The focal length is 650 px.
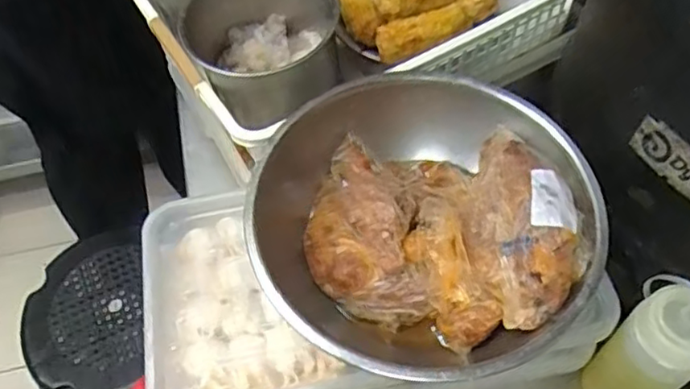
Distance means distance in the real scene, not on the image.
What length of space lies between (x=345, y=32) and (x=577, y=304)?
298 mm

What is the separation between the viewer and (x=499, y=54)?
576mm

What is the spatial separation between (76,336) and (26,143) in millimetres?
629

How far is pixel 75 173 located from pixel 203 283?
80.5 centimetres

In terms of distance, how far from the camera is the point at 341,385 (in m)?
0.413

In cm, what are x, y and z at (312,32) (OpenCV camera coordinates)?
(-2.8, -14.1, 57.0)

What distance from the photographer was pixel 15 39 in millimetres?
813

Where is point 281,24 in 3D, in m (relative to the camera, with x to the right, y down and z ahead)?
(-0.055, -0.148, 0.568)

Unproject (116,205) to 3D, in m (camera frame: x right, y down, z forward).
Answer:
(-0.456, 0.023, 1.297)

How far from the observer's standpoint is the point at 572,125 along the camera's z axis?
18.72 inches

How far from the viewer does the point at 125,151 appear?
3.560 ft

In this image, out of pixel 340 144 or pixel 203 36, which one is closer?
pixel 340 144

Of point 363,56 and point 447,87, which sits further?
point 363,56

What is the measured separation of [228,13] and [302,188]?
0.622ft

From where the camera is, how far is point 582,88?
47.3 centimetres

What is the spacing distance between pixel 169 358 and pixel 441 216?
0.667 ft

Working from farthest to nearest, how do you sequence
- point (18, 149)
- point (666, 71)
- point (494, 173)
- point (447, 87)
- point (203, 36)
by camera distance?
1. point (18, 149)
2. point (203, 36)
3. point (447, 87)
4. point (494, 173)
5. point (666, 71)

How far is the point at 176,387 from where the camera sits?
41.6 centimetres

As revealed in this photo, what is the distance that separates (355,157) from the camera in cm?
45.9

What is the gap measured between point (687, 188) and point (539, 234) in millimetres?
91

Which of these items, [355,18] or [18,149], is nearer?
[355,18]

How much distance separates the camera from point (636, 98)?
1.299 ft

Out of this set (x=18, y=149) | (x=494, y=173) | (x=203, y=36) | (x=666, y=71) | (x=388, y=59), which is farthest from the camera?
(x=18, y=149)
